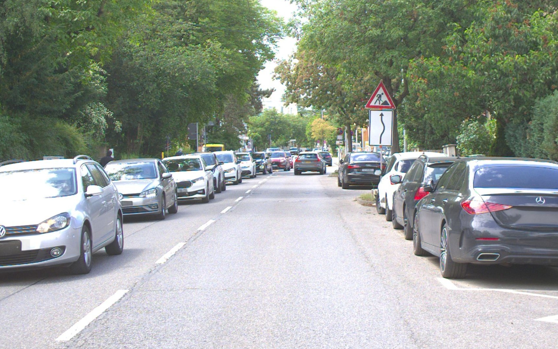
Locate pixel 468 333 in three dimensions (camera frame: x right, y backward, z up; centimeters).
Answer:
(160, -942, -133)

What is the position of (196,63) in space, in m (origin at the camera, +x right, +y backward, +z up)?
(-4.60, -62.46, 6.13)

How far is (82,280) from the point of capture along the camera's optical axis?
13477 millimetres

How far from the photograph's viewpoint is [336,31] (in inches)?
1157

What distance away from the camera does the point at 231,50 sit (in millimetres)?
65334

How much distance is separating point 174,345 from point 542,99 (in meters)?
18.2

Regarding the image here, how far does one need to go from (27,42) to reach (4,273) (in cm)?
2255

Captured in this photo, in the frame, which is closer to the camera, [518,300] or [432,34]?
[518,300]

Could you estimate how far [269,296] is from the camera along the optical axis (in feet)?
38.2

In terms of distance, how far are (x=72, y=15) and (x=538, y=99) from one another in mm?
18899

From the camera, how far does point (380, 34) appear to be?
28.2 m

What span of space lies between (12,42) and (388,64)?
1279 cm

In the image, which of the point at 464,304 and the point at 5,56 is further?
the point at 5,56

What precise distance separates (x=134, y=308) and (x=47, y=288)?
259 centimetres

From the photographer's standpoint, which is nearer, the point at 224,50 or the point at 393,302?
the point at 393,302

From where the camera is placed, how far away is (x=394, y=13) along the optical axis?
28596 millimetres

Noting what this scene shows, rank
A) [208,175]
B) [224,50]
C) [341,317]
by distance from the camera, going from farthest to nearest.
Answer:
[224,50]
[208,175]
[341,317]

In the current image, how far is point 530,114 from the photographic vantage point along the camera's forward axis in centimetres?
2561

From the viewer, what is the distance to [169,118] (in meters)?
67.1

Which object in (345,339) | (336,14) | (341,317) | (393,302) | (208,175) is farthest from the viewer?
(208,175)

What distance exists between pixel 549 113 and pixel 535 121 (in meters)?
0.97

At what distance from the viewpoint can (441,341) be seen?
9.11m

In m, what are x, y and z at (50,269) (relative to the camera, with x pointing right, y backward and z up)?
(-2.78, -13.62, -1.14)
